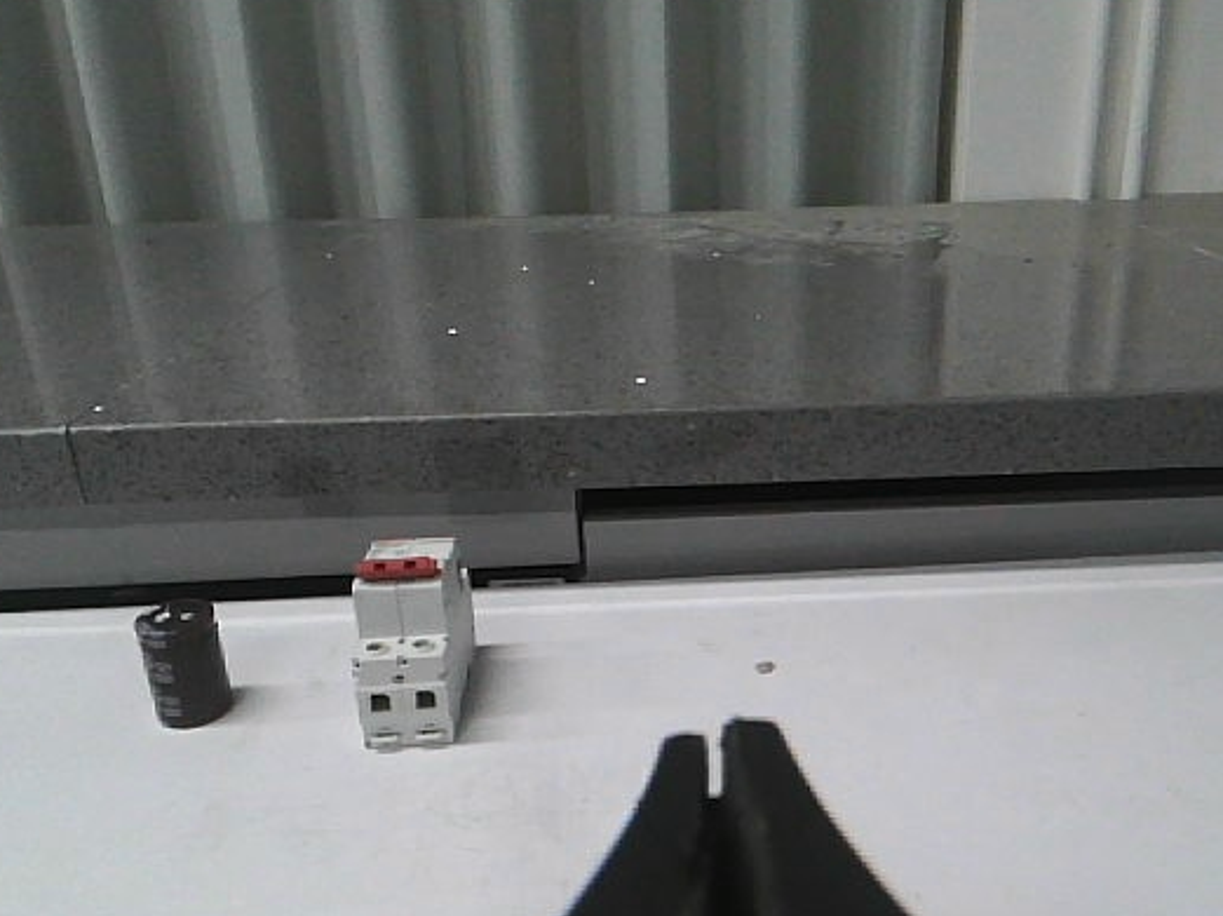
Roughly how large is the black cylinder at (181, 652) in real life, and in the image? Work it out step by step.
Physical span ≈ 5.2 cm
Opposite edges: (169, 601), (200, 724)
Span in pixels = √((200 - 169)² + (724 - 601)²) = 127 px
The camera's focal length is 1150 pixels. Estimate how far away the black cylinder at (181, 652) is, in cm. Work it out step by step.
Depth = focal length × physical span / span in pixels = 1150 × 5.2 / 127 = 47.1 cm
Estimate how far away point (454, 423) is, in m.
0.545
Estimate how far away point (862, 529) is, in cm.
59.8
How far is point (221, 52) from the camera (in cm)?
100.5
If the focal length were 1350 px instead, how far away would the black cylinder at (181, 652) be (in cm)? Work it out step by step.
Depth = focal length × physical span / span in pixels = 1350 × 5.2 / 127 = 55.3 cm
